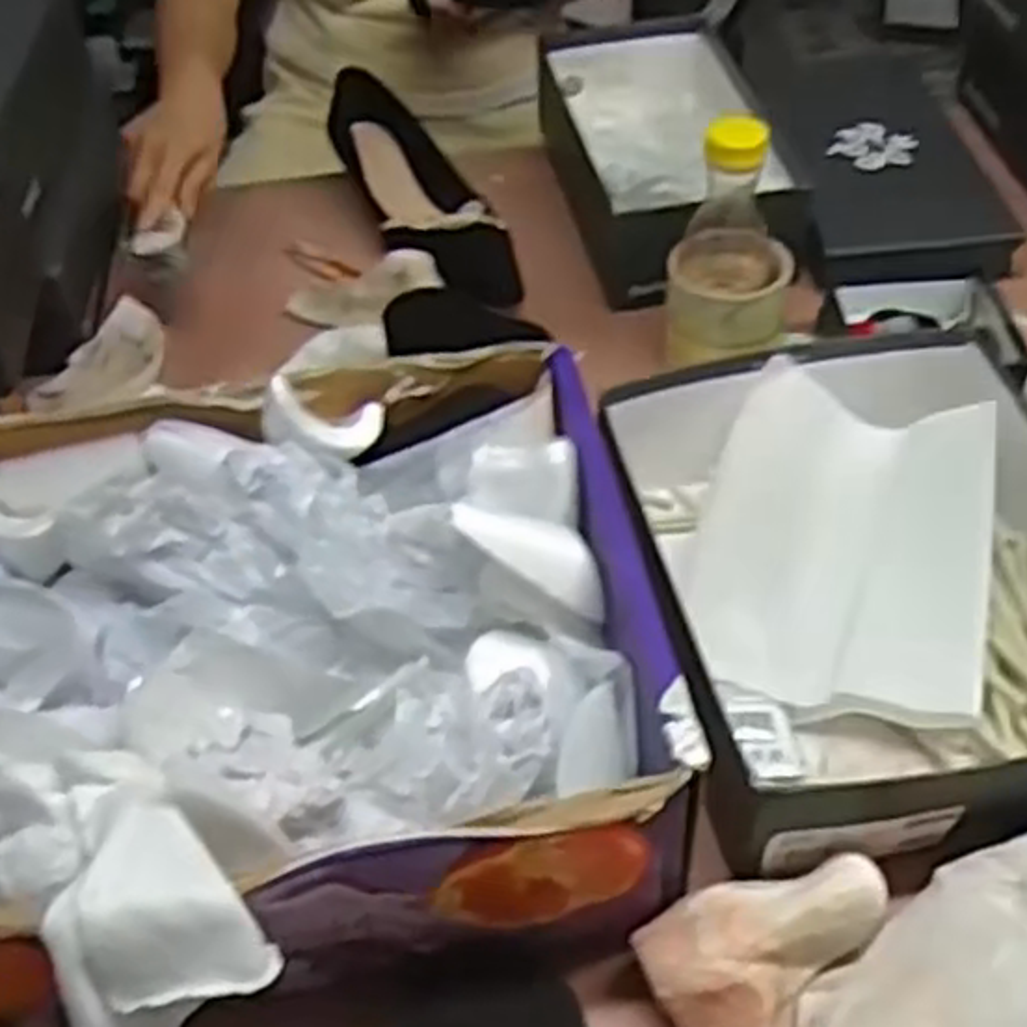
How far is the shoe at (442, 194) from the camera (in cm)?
106.4
